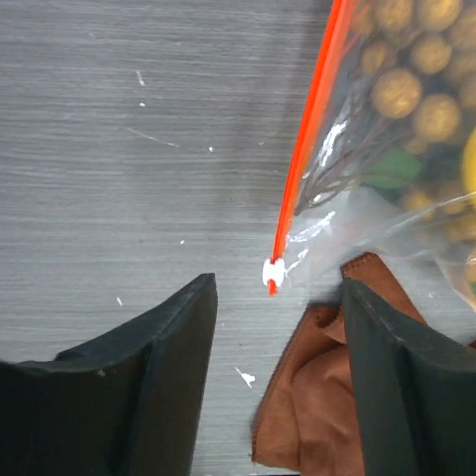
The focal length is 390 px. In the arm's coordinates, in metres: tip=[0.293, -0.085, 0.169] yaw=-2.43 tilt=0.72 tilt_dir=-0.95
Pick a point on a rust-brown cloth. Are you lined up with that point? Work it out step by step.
Rust-brown cloth: at (306, 428)
Where the gripper would land if it went straight down: (264, 228)
Error right in the image ≈ 0.035 m
Error up in the image ≈ -0.161 m
Image right, in the arm's axes = (cos(yaw), sin(yaw)) = (cos(-2.43), sin(-2.43)) = (-0.757, -0.653)
Image up, in the arm's axes = (-sin(yaw), cos(yaw)) = (0.653, -0.757)
Move = error right × image right + error up × image up = 0.035 × (-0.757, -0.653) + (-0.161) × (0.653, -0.757) = (-0.132, 0.099) m
Target = tip + move = (0.293, -0.085) + (-0.132, 0.099) = (0.161, 0.014) m
Length of the move = √((-0.132)² + 0.099²) = 0.165 m
Lined up (within 0.02 m)? 0.165 ≥ 0.02, so no
